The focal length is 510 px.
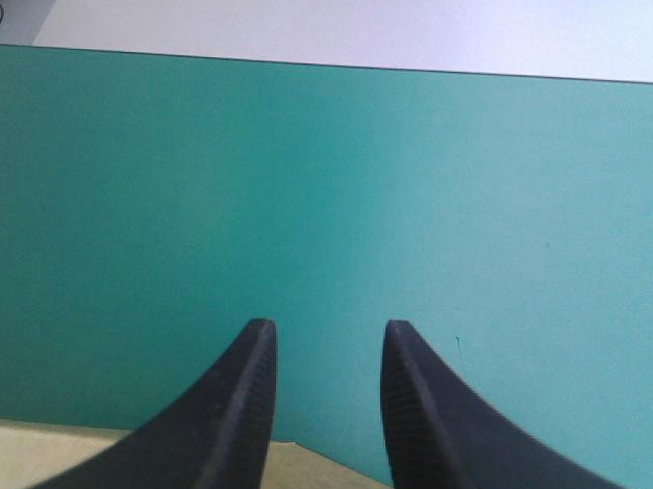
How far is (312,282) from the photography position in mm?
381

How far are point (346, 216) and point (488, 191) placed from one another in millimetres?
106

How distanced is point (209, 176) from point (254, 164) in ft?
0.134

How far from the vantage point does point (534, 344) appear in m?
0.327

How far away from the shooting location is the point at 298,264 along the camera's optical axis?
15.31 inches

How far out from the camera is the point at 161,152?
461 mm

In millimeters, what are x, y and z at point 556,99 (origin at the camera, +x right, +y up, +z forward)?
(174, 110, 388)

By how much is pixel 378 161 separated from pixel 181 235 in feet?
0.563

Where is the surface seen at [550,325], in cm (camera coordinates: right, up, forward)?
(14.1, -5.1, 32.9)

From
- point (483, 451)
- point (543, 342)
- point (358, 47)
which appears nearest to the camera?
point (483, 451)

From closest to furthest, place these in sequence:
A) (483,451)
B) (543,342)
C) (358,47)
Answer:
(483,451), (543,342), (358,47)

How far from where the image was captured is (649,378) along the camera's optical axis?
12.04 inches

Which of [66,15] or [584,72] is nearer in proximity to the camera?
[584,72]

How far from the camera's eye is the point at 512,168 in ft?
1.233

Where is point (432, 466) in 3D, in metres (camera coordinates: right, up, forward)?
(0.015, -0.032, 0.076)

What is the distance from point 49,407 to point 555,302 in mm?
357

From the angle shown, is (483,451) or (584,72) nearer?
(483,451)

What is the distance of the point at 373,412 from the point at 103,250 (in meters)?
0.256

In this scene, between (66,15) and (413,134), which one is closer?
(413,134)

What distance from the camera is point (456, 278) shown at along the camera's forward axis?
0.355 metres

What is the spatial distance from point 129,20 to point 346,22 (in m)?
0.242

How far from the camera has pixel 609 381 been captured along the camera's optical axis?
310mm

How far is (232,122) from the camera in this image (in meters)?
0.456
